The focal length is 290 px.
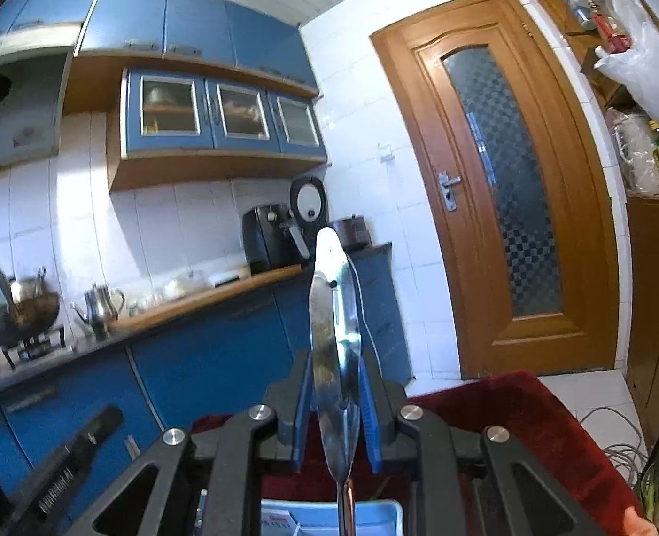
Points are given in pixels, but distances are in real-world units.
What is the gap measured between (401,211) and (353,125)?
1.775 ft

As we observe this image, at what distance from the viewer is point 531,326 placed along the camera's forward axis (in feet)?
3.498

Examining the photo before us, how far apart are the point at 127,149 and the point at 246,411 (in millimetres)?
1010

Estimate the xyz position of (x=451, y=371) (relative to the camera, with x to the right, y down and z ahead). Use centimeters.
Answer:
(65.7, 54.9, 137.6)

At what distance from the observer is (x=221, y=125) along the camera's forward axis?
1018 millimetres

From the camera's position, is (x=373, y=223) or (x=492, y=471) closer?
(x=492, y=471)

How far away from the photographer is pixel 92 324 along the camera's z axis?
0.733 m

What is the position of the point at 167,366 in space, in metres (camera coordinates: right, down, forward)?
(-0.384, 0.225, 0.574)

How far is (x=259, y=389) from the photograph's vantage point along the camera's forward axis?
761 mm

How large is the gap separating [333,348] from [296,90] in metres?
1.618

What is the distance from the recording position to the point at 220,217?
1309mm

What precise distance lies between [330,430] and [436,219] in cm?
129.3

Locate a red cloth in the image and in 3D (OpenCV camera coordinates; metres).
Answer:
[544, 429], at (0.236, 0.172, 0.211)

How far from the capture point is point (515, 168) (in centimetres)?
99.8

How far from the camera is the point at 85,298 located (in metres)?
0.733

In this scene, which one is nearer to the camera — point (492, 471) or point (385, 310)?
point (492, 471)

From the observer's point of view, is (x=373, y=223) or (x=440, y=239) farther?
(x=373, y=223)

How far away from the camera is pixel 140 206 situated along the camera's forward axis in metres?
1.007

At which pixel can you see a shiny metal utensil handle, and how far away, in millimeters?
[332,316], 123 millimeters
